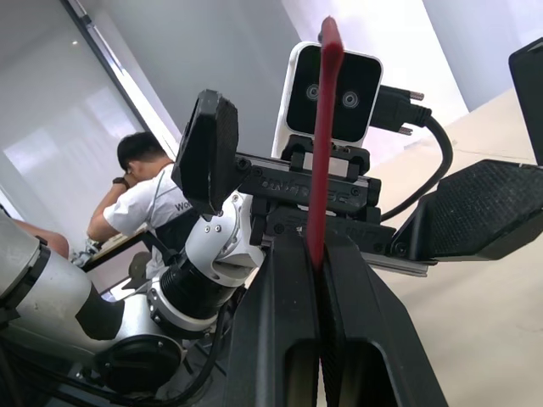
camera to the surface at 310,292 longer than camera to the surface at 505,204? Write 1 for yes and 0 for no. 0
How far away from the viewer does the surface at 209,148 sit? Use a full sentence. The z-distance from the camera to the surface at 209,148 is 0.12 metres.
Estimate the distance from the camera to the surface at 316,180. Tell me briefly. The surface at 316,180 is at a depth of 0.07 metres.
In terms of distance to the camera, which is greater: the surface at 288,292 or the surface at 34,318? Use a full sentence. Of the surface at 288,292 and the surface at 34,318, the camera is farther from the surface at 34,318.
